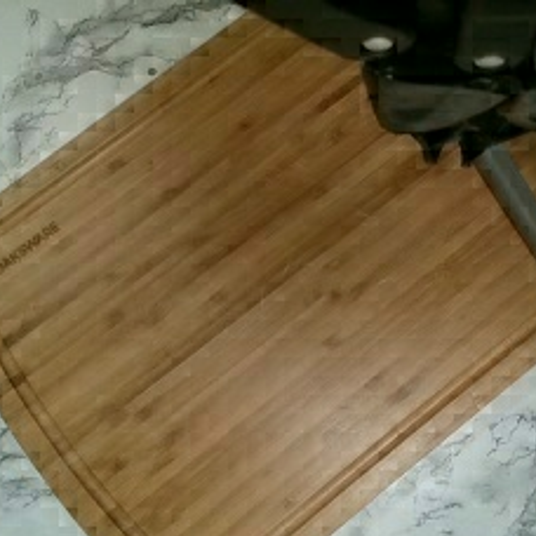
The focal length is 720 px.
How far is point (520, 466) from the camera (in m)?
0.450
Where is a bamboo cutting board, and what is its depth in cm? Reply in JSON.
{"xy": [285, 330], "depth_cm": 44.8}
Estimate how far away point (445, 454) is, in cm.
45.2
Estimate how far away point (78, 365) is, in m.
0.448
